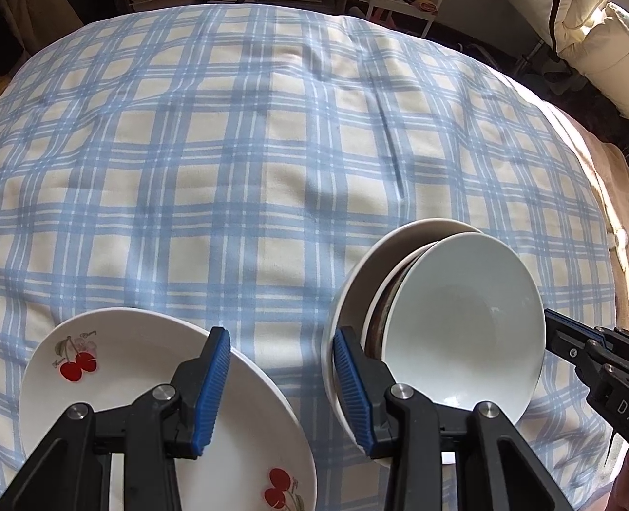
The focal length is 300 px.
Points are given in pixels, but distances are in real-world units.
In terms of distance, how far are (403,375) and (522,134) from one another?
319 mm

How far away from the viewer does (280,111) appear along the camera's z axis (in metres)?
0.208

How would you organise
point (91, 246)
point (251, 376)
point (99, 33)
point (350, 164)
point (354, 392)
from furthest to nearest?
point (99, 33), point (350, 164), point (91, 246), point (251, 376), point (354, 392)

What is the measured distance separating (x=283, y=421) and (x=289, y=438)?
0.035ft

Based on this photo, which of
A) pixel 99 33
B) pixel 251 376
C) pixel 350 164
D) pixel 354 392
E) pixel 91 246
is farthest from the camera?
pixel 99 33

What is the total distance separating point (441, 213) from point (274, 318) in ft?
0.465

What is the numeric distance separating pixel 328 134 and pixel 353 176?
1.56 inches

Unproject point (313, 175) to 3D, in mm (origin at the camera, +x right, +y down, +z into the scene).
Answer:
(0, -53, 196)

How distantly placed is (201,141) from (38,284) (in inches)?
6.19

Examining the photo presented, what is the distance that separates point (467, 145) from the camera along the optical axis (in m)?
0.246

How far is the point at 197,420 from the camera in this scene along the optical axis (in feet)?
0.214

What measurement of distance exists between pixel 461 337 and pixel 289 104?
20.0 cm

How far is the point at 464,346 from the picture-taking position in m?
0.146

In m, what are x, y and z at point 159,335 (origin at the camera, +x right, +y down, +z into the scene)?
(-0.077, 0.041, 0.133)

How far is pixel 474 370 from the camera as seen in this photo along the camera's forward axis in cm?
14.4

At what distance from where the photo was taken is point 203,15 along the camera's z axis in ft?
0.806

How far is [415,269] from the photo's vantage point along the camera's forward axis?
13.1 centimetres

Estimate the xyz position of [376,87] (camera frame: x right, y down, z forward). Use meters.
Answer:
(0.062, -0.156, 0.246)

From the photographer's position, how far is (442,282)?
141 millimetres

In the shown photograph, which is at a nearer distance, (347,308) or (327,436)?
(347,308)

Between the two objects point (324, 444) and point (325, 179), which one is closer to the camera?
point (324, 444)

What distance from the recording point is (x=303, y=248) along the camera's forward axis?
0.183 metres
